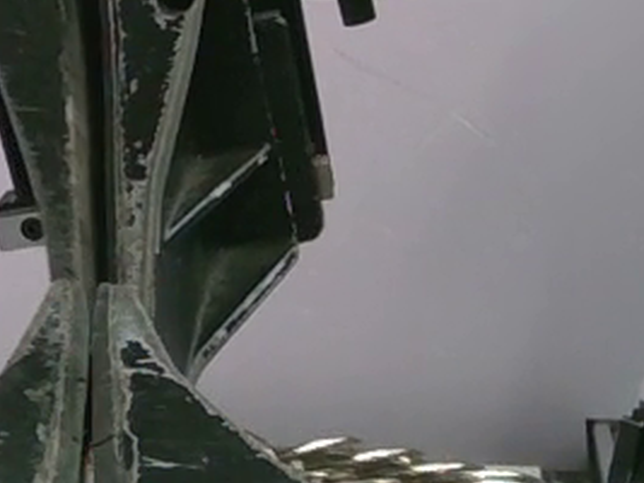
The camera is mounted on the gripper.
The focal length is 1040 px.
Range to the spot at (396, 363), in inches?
The range from the camera to the spot at (396, 363) is 33.7 in.

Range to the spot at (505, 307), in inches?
The range from the camera to the spot at (505, 307) is 32.7 in.

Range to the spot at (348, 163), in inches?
The range from the camera to the spot at (348, 163) is 32.1 in.

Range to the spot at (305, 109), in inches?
The range from the camera to the spot at (305, 109) is 8.9 in.

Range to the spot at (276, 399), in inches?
The range from the camera to the spot at (276, 399) is 34.6 in.

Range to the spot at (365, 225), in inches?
The range from the camera to the spot at (365, 225) is 32.6 in.

